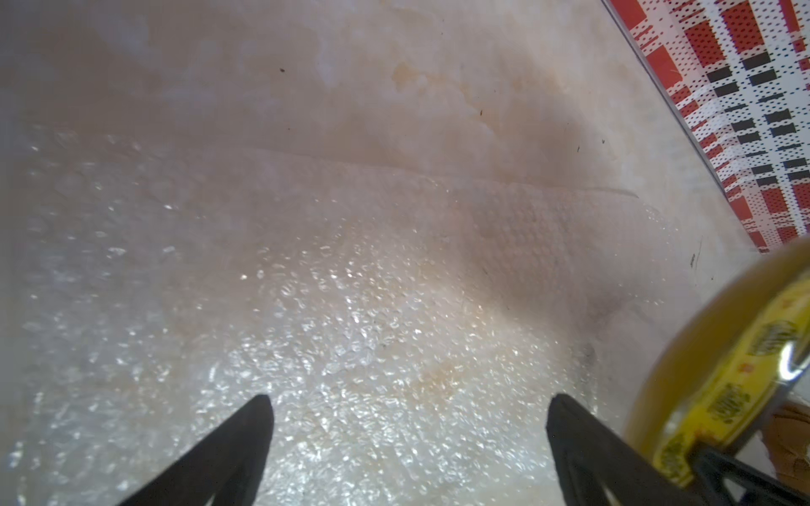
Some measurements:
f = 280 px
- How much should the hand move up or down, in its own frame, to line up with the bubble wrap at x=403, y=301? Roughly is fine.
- It's 1 inch down in the gripper's frame.
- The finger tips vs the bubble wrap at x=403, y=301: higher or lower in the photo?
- The finger tips are lower in the photo.
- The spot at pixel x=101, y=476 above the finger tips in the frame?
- No.
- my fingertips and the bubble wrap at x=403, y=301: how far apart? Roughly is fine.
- About 4 inches from the bubble wrap.
